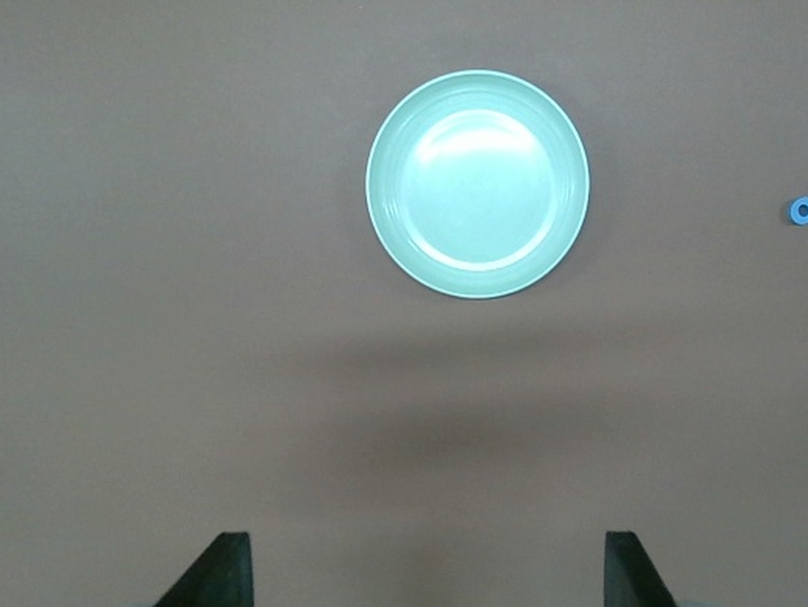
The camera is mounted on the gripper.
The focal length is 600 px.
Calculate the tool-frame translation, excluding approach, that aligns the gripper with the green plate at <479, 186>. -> right 2.0 centimetres, up 14.8 centimetres
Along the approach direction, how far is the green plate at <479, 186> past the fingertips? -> roughly 40.2 centimetres
